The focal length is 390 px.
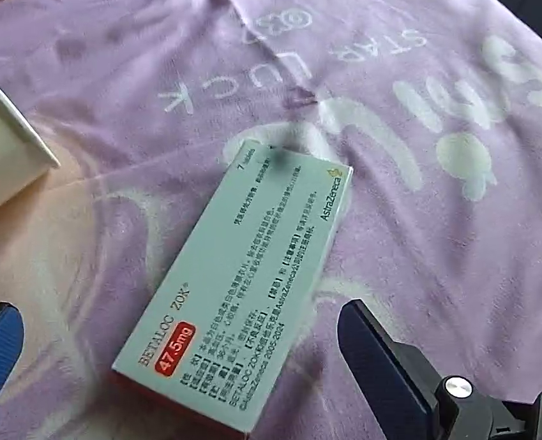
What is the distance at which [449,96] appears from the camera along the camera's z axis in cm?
20.6

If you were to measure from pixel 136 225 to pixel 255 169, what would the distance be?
0.05 meters

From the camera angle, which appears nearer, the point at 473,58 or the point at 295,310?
the point at 295,310

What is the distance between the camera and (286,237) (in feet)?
0.44

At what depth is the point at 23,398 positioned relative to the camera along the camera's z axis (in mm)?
106

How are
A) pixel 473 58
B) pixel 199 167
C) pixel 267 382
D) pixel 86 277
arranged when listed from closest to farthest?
pixel 267 382
pixel 86 277
pixel 199 167
pixel 473 58

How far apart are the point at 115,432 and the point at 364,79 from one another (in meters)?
0.21

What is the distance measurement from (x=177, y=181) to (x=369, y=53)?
0.15 meters

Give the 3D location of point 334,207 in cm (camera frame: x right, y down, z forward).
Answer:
(2.3, -0.4, 14.1)

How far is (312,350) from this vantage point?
127 millimetres

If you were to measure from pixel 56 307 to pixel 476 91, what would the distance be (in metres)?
0.25

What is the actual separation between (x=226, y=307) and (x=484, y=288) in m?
0.10

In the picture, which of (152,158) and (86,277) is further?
(152,158)

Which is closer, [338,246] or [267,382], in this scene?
[267,382]

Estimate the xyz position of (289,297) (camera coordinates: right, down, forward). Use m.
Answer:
(0.006, 0.024, 0.122)

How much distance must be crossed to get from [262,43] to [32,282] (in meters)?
0.18

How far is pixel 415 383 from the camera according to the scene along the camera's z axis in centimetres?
8.0

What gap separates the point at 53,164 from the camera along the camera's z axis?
0.445 feet

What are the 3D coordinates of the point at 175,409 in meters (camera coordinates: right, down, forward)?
(-0.026, 0.057, 0.105)

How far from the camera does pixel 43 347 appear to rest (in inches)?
4.64

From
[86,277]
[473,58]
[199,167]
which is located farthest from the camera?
[473,58]

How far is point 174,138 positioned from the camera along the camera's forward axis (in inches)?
6.93

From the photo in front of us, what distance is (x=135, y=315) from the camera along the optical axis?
12.9 cm
